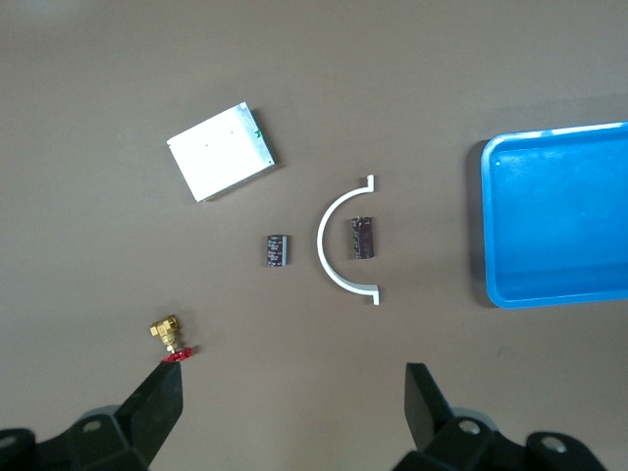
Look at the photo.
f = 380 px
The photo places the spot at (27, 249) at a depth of 614 millimetres.
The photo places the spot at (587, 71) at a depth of 562 millimetres.
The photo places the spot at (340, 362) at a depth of 628 millimetres.
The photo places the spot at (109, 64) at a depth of 574 millimetres.
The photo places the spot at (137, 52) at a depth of 572 millimetres.
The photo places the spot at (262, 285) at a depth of 614 millimetres.
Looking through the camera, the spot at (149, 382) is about 131 millimetres away.
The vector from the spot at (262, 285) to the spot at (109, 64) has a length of 412 millimetres.
